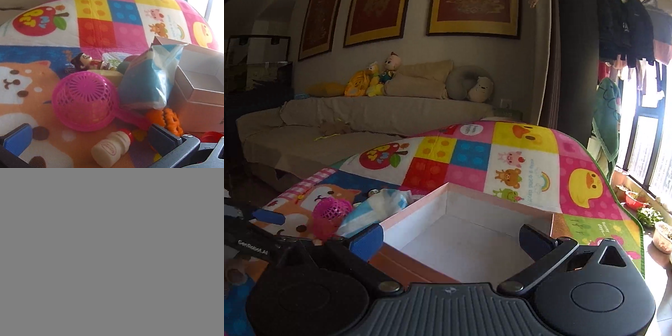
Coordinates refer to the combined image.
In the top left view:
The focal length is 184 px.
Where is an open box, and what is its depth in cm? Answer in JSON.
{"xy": [218, 112], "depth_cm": 19.6}
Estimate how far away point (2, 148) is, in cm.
8.1
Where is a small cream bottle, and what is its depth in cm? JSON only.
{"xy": [112, 149], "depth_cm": 16.3}
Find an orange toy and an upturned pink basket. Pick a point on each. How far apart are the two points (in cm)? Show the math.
Orange toy: at (165, 118), depth ≈ 18.3 cm
Upturned pink basket: at (84, 101), depth ≈ 19.1 cm
Offset across the image ≈ 8.9 cm
Depth offset = 19.1 - 18.3 = 0.8 cm
Straight-line distance = √(offset across the image² + depth offset²) = √(8.9² + 0.8²) = 8.9 cm
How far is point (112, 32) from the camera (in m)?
0.464
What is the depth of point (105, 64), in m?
0.305
